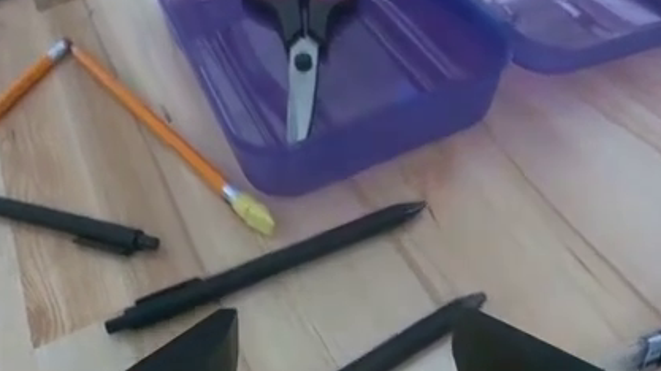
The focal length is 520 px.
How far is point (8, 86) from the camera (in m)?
0.32
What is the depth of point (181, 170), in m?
0.26
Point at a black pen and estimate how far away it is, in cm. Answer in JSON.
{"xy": [164, 305], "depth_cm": 21.2}
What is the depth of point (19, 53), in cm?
33.4
